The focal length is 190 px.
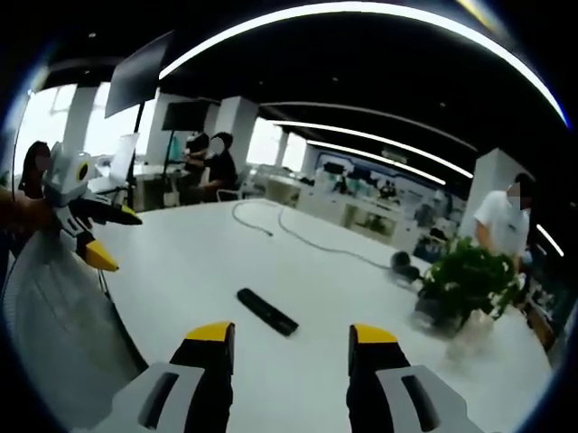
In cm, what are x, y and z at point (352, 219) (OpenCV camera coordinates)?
(94.6, -19.6, 275.7)

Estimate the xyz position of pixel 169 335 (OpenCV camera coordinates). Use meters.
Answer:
(-0.207, 0.176, 0.245)

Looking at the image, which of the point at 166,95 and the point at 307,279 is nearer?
the point at 307,279

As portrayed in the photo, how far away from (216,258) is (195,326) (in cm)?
25.6

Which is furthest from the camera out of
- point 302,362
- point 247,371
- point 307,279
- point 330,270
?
point 330,270

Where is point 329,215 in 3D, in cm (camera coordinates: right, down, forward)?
(55.5, -24.6, 263.3)

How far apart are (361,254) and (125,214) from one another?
847 mm

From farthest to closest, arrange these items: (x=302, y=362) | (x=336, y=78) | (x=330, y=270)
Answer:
(x=336, y=78) > (x=330, y=270) > (x=302, y=362)

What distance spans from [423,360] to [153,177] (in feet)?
7.924

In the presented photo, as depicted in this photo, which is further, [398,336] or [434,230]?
[434,230]

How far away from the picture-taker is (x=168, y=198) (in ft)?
6.591

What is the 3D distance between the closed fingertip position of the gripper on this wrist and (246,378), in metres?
0.206

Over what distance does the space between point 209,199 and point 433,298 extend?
2.157 metres

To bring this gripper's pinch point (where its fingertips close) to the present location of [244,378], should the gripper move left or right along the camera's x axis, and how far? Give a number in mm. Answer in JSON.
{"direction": "left", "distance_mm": 80}

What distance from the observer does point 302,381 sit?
0.237 meters

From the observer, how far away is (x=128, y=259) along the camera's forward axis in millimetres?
373

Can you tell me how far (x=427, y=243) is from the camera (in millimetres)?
2177

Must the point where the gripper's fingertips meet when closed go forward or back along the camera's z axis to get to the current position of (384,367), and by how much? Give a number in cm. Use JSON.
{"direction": "back", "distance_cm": 7.0}

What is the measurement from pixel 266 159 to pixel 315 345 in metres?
4.545

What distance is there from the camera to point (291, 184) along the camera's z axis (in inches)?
113.68

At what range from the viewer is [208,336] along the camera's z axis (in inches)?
3.12

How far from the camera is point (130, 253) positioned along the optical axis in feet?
1.306

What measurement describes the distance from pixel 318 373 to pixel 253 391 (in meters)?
0.114

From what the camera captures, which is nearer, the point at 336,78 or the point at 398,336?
the point at 398,336

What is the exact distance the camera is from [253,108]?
322.3 cm

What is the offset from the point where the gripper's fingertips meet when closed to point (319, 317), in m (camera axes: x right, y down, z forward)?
(0.055, 0.135, 0.269)

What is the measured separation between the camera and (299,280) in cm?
52.2
